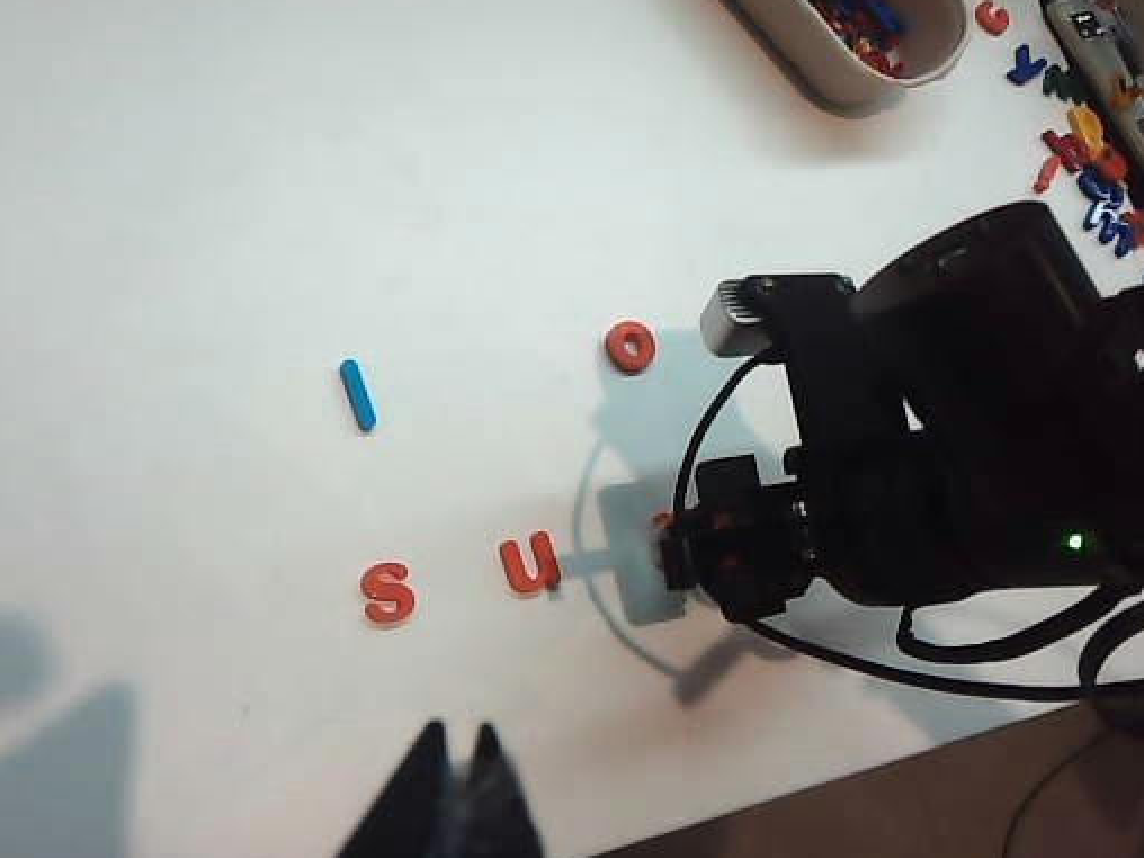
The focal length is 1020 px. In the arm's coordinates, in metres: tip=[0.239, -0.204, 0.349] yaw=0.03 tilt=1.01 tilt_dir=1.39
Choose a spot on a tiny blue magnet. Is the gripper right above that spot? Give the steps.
Tiny blue magnet: pixel (350, 372)
Spot straight below the gripper: (236, 837)
Offset right in the image ~ 0.017 m
Offset up in the image ~ 0.180 m
Image right, in the arm's axes = (cos(yaw), sin(yaw)) = (cos(0.03), sin(0.03)) = (1.000, 0.030)
Image up, in the arm's axes = (-sin(yaw), cos(yaw)) = (-0.030, 1.000)
Move = offset right * image right + offset up * image up = 0.017 * (1.000, 0.030) + 0.180 * (-0.030, 1.000) = (0.012, 0.181) m
Goal = tip + move = (0.239, -0.204) + (0.012, 0.181) = (0.251, -0.023) m
Length of the move = sqrt(0.012**2 + 0.181**2) = 0.181 m
Lined up (within 0.02 m)? 0.181 >= 0.02, so no
